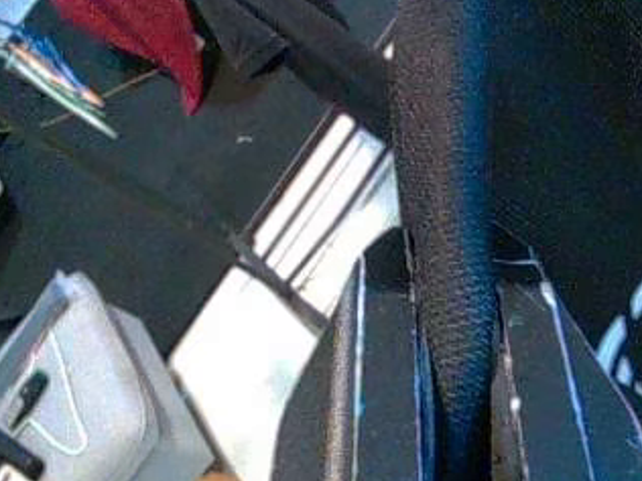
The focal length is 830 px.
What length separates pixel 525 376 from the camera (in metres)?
0.072

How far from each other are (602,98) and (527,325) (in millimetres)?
55

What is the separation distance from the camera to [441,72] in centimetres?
8.7

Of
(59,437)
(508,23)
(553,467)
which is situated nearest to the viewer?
(553,467)

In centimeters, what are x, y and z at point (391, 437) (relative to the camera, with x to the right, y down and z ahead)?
(0.6, 1.6, 6.8)

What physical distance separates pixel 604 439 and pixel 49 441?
4.543 feet

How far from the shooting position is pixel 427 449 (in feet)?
0.224

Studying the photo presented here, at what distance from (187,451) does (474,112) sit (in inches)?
52.53

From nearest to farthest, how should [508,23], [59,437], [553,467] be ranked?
[553,467], [508,23], [59,437]

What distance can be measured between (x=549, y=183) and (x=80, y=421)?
131.3cm

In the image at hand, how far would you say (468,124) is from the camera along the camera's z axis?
85mm

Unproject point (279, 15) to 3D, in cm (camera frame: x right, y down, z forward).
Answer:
(-5.7, -31.5, 112.9)

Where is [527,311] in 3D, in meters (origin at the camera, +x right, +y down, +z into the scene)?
(0.020, 0.007, 0.079)

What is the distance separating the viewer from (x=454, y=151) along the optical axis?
0.275 ft

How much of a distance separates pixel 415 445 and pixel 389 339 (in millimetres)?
11

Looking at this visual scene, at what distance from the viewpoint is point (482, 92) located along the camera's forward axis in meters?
0.087

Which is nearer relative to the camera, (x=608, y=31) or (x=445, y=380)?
(x=445, y=380)

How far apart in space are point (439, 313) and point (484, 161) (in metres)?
0.018

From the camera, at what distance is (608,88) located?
11.9 centimetres

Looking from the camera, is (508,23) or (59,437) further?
(59,437)

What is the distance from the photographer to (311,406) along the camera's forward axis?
0.074m

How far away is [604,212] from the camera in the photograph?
0.125 meters
